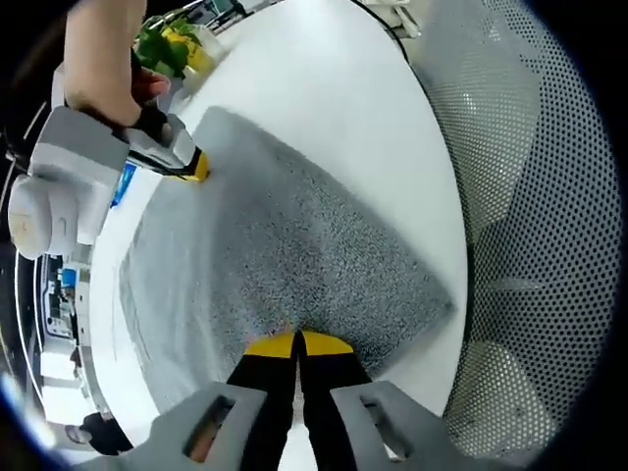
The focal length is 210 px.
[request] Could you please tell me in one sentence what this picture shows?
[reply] A gripper with yellow-tipped fingers is at a grey towel spread on a white table, while a person's hand holds another yellow-tipped gripper at the towel's far side.
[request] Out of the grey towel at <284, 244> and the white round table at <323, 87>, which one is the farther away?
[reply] The white round table
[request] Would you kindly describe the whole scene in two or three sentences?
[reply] A wide-angle view looks down on a white table with a curved edge, where a grey cloth is laid out between two grippers with yellow tips, one of them held by a person's hand. To the right of the table is a grey mesh surface full of small holes. Green leaves and something yellow can be seen near the top left, with assorted equipment along the left side.
